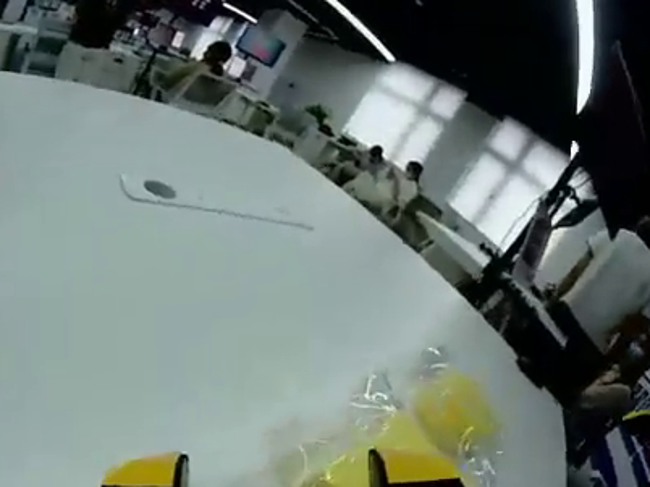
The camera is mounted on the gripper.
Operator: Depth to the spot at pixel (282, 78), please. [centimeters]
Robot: 635.1 cm
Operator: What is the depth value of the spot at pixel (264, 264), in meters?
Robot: 0.348 m
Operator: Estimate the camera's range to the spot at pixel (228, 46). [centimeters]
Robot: 228.7 cm
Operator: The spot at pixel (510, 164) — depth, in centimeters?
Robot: 442.6 cm
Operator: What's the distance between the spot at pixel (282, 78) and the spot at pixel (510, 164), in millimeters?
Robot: 4513 mm
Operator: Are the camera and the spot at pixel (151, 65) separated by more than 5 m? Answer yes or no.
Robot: no
